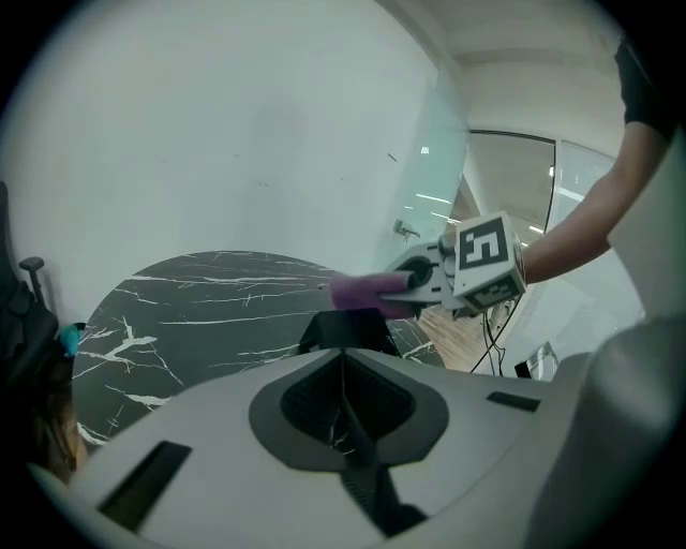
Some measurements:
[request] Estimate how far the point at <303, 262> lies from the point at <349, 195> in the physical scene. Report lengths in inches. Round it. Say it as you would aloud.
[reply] seventeen inches
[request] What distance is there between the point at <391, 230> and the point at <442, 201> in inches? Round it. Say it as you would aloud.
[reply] twenty-eight inches
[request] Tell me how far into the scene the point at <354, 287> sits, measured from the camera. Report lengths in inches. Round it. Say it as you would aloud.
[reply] ten inches
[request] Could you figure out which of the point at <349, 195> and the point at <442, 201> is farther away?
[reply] the point at <442, 201>
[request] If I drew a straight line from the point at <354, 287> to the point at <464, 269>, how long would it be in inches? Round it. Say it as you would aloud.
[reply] six inches
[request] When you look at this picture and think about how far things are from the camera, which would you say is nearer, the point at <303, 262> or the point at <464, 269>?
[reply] the point at <464, 269>
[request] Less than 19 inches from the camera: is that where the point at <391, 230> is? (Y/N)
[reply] N
